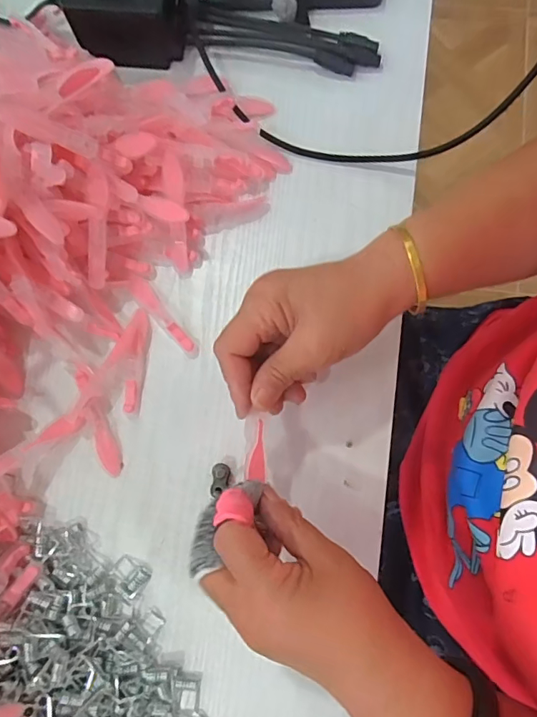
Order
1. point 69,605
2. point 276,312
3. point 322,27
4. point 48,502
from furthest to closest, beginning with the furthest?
point 322,27 → point 48,502 → point 69,605 → point 276,312

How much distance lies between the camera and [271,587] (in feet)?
0.71

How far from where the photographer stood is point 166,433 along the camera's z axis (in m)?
0.34

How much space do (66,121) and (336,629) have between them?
363mm

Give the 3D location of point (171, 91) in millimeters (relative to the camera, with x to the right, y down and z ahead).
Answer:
(-68, -195, 389)

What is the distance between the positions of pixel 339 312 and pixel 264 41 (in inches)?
11.02

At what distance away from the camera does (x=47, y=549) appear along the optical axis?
1.047 feet

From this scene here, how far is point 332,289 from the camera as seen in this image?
0.850 feet

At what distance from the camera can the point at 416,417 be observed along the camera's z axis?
19.27 inches

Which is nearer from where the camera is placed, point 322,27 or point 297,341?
point 297,341

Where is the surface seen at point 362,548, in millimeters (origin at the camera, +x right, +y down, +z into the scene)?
(64, 129, 299)

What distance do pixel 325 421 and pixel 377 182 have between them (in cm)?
19.3

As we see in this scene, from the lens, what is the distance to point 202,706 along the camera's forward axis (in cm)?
29.0

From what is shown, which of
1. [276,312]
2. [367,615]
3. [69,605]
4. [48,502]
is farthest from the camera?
[48,502]

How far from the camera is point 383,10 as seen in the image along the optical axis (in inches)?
16.57

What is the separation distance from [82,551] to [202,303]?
19.2 cm

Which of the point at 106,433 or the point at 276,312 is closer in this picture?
the point at 276,312

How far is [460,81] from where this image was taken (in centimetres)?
137.2

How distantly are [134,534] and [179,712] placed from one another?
0.381 feet

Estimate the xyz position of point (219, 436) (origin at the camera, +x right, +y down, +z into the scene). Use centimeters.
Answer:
(-3.2, 5.9, 33.9)

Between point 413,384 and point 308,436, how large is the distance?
0.21 m

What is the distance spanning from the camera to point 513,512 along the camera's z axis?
0.25m

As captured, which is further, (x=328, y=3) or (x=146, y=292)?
(x=328, y=3)
